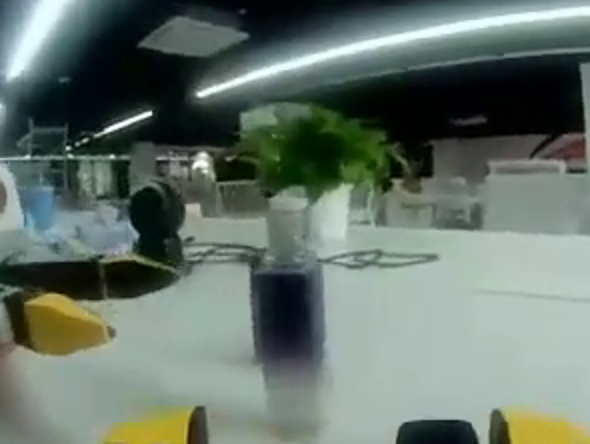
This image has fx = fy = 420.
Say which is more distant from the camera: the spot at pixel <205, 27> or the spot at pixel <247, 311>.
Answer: The spot at pixel <205, 27> sits farther back.
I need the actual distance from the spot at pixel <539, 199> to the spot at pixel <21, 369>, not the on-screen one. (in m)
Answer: Approximately 1.42 m.
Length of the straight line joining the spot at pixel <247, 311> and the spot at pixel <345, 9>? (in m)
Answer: Just about 4.06 m.
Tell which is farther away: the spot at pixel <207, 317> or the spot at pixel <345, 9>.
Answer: I think the spot at pixel <345, 9>.
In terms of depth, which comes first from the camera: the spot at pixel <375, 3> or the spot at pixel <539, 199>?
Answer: The spot at pixel <539, 199> is closer to the camera.
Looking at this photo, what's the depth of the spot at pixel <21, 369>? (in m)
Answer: It's about 0.27 m away.
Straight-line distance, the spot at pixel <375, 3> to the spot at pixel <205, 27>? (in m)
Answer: It's about 1.73 m.
